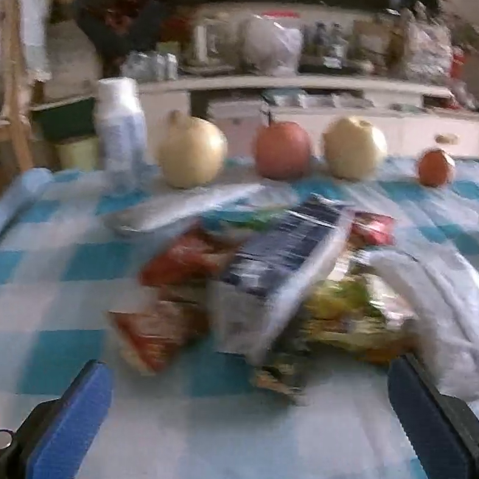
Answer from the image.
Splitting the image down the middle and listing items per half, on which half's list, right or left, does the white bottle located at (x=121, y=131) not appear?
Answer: right
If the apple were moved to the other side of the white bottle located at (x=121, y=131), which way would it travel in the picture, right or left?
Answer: left
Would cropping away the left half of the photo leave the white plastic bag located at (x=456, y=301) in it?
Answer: yes
